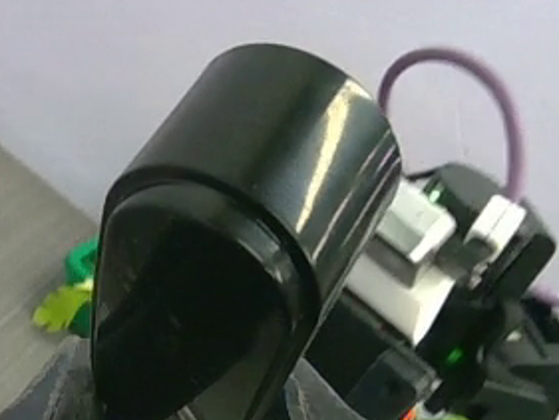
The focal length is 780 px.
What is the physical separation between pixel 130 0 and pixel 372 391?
63.7 centimetres

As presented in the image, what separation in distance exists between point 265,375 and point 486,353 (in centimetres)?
34.2

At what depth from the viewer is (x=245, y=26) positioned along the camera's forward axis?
833 millimetres

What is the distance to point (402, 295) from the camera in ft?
1.097

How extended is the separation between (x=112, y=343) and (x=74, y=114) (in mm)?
835

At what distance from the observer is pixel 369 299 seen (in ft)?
1.103

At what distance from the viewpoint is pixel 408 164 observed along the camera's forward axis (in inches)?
33.00

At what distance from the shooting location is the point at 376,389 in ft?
1.048

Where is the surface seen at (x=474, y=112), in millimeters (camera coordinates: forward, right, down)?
(805, 191, -95)

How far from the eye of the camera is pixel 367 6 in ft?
2.630

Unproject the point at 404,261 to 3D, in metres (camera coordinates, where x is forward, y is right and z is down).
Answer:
(0.322, 0.050, 0.021)

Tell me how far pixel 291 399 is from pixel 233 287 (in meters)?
0.032

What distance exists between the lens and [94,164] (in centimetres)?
91.6

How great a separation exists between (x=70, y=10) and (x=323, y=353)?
64.3cm

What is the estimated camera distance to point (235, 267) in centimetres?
8.5

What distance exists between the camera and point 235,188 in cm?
8.4

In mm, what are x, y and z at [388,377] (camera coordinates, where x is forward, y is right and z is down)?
(317, 44, 68)

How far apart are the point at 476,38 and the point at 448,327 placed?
449mm
